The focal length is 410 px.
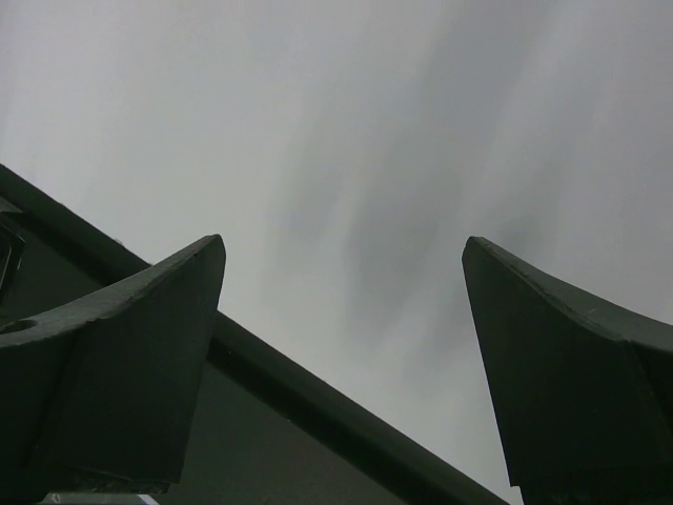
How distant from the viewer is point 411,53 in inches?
9.91

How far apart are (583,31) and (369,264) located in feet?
0.562

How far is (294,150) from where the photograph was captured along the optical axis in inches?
10.88

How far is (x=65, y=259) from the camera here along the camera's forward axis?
348 mm

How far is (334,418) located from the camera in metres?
0.255

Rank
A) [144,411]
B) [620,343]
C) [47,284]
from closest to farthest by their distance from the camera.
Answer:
[620,343]
[144,411]
[47,284]

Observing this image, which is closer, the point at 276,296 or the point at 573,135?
the point at 573,135

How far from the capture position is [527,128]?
0.736ft

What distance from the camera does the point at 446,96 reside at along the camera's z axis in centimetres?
24.2

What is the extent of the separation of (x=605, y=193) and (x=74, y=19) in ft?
1.466

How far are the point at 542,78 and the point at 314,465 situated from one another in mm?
262

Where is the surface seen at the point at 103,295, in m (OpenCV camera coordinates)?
(-0.055, 0.009, 0.094)

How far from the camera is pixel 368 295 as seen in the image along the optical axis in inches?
9.86

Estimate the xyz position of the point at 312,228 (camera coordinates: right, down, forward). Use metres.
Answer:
(-0.018, -0.017, 0.267)

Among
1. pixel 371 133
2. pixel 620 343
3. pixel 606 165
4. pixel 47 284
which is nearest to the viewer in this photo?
pixel 620 343

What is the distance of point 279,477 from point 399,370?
106 mm

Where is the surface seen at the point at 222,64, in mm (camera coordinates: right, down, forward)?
(-88, -142, 304)

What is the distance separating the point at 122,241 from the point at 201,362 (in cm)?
24.3

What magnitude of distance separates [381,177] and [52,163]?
1.008 ft

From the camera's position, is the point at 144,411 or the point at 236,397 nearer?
the point at 144,411

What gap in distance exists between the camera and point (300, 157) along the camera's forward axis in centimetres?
27.5

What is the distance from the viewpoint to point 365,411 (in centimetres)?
24.9

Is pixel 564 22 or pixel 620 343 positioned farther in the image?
pixel 564 22
